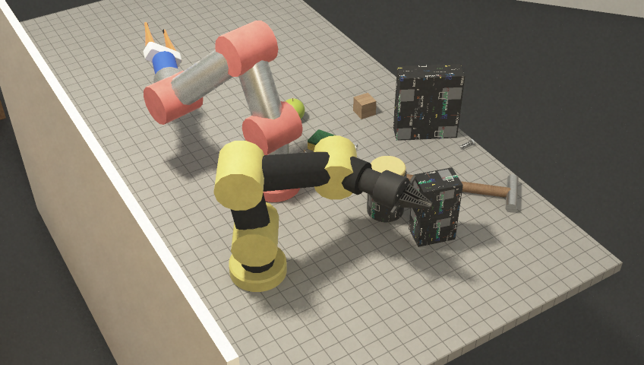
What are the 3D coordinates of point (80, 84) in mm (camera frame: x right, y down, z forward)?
(-688, -279, 2375)

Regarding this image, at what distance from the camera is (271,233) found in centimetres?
170.0

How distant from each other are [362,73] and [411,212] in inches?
26.43

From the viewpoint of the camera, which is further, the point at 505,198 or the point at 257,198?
the point at 505,198

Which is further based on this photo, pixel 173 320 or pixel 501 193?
pixel 501 193

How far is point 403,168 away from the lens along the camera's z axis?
6.145 ft

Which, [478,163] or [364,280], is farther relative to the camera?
[478,163]

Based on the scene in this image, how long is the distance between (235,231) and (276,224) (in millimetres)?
90

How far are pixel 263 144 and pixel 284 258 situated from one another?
26.7 centimetres

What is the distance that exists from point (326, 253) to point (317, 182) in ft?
0.673

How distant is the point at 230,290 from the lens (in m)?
1.778

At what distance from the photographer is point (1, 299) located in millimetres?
2758

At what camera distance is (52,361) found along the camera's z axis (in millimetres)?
2567

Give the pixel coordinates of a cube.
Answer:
[364, 106]

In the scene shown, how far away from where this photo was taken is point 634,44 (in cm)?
397.9

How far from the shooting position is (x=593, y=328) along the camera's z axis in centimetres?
266.2

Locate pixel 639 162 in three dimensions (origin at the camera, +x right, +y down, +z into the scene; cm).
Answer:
(125.9, -8.0, 330.2)

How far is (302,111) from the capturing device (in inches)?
87.10
